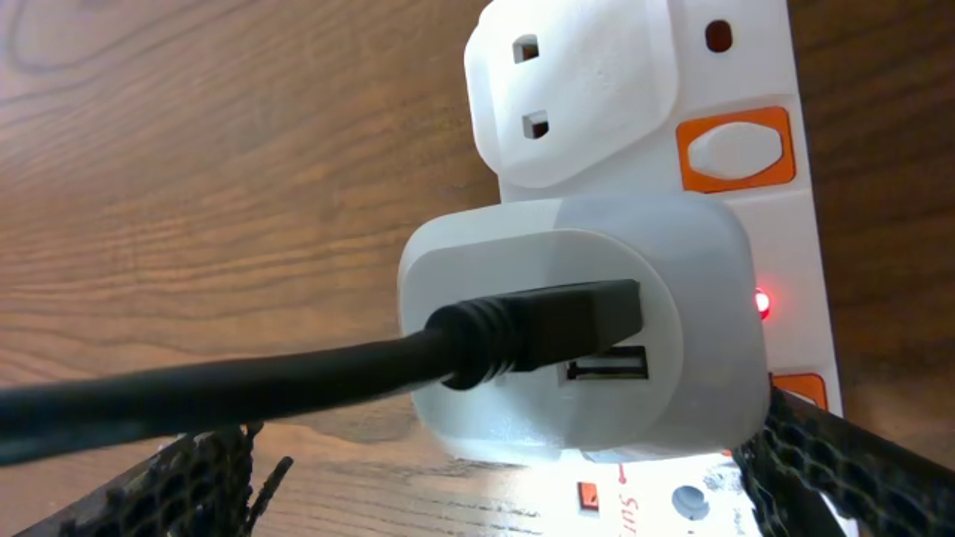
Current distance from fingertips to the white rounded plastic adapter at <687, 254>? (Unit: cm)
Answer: 5.3 centimeters.
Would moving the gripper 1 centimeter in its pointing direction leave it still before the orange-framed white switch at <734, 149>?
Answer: Yes.
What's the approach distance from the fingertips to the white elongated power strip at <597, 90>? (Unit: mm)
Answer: 40 millimeters.
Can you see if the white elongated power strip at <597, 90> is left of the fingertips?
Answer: No.
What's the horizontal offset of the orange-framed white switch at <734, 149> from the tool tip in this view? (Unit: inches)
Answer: Right by 2.1 inches.
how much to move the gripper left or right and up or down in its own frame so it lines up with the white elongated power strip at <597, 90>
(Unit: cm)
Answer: Right by 2.7 centimeters and up by 6.2 centimeters.
